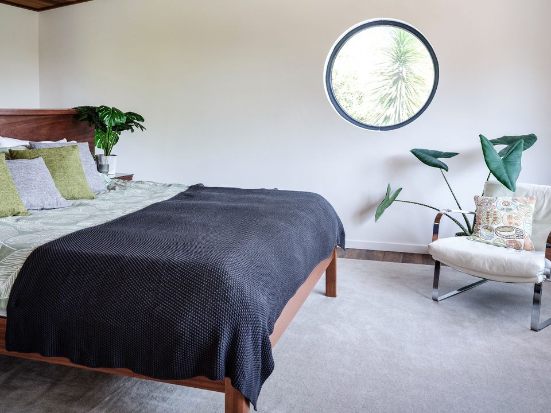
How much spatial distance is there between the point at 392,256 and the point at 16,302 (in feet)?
11.6

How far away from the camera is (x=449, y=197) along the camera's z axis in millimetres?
4958

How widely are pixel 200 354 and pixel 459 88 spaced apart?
3.79 metres

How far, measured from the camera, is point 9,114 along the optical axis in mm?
3917

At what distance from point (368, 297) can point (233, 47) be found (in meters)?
2.83

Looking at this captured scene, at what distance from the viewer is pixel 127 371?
2055 millimetres

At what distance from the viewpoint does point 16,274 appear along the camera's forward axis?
216 centimetres

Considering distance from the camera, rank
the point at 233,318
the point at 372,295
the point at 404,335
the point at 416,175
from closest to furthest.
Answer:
the point at 233,318 < the point at 404,335 < the point at 372,295 < the point at 416,175

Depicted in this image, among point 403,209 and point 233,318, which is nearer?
point 233,318

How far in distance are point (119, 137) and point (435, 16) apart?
3.32 m

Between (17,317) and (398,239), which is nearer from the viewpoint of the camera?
(17,317)

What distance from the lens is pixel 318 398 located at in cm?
246

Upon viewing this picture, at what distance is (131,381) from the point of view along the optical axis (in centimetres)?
251

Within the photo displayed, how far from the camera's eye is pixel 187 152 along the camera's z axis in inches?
223

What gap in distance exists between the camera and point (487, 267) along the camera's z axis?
348 cm

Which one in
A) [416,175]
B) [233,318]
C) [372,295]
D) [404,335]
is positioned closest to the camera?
[233,318]

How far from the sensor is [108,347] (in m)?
1.98

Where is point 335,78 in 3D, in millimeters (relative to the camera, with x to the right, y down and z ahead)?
(564, -1206, 5320)

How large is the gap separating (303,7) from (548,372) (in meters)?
3.66

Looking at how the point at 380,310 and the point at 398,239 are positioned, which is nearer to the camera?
the point at 380,310

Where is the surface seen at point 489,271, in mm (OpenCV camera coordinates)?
(1305, 394, 3484)

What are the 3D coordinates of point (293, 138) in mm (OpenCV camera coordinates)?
(163, -643, 5308)

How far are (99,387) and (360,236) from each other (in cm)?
327
